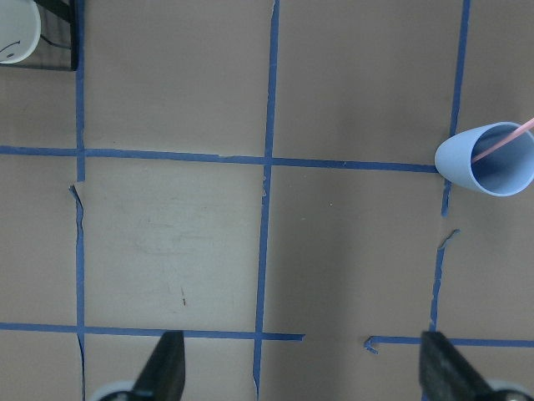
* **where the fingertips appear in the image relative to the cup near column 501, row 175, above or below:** below
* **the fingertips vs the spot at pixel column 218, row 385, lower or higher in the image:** higher
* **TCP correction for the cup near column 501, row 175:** 26.2 centimetres right, then 5.5 centimetres up
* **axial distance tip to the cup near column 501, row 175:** 30.9 centimetres
